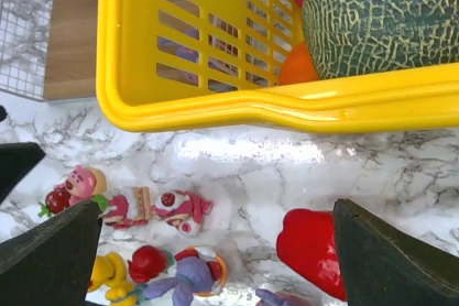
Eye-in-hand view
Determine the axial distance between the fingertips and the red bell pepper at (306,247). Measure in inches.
3.3 in.
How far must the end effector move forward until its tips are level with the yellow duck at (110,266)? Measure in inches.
5.0 in.
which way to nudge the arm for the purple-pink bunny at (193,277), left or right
Left.
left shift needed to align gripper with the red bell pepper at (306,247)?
No.
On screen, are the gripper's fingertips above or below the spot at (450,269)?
Above.
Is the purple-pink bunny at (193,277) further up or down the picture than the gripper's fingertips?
Down.
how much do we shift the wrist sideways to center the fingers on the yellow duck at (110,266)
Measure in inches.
4.9 in left.
